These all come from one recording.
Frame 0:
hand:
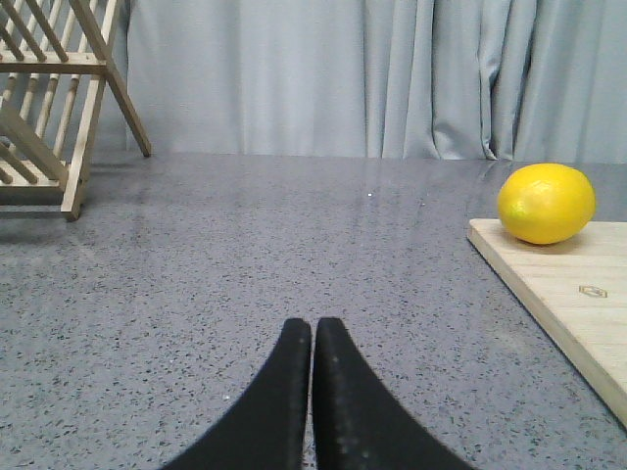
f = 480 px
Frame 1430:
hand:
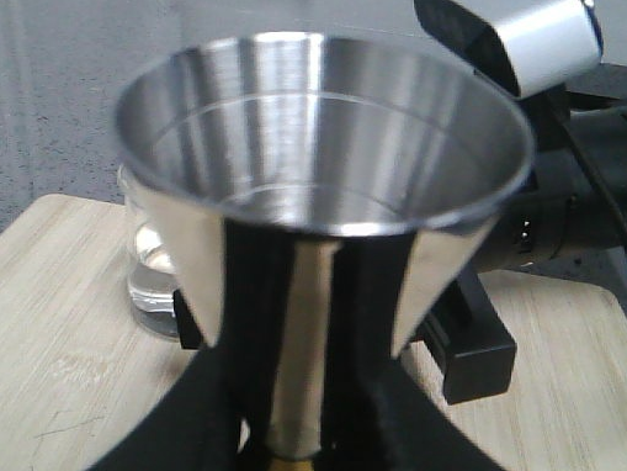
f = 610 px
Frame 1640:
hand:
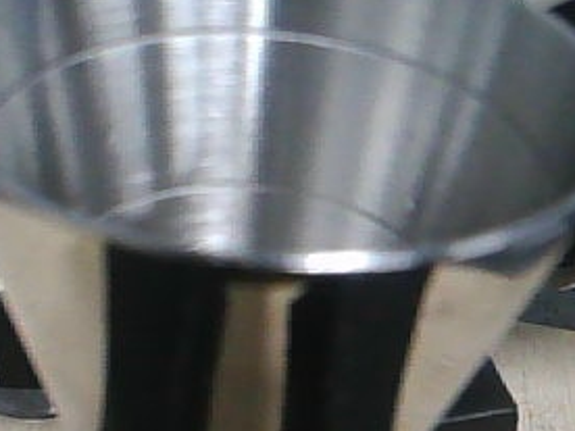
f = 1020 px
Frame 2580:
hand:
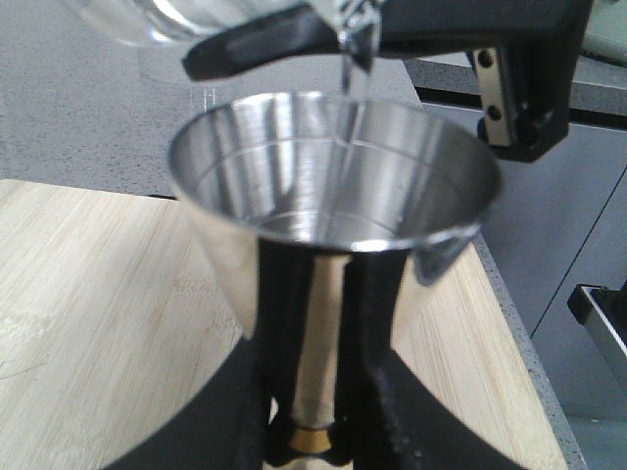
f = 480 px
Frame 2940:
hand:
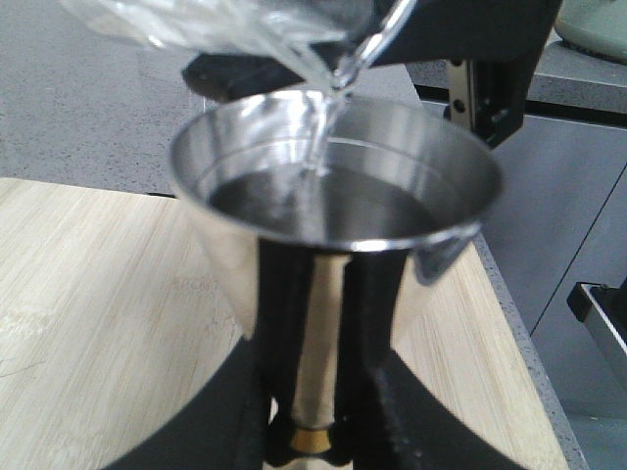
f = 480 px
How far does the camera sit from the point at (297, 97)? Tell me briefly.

Seen from the camera, the point at (297, 97) lies at a depth of 91 mm.

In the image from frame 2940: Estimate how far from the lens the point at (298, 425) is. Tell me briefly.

The point at (298, 425) has a depth from the camera of 70 mm.

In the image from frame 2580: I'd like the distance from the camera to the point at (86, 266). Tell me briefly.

The camera sees the point at (86, 266) at a depth of 229 mm.

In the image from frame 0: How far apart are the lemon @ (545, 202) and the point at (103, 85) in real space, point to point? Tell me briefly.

The 3D distance between the lemon @ (545, 202) and the point at (103, 85) comes to 460 mm.

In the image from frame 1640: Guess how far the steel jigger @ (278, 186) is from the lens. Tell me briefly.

The z-distance from the camera to the steel jigger @ (278, 186) is 116 mm.

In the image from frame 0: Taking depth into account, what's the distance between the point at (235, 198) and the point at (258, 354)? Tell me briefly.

A string stretched from the point at (235, 198) to the point at (258, 354) would measure 293 mm.

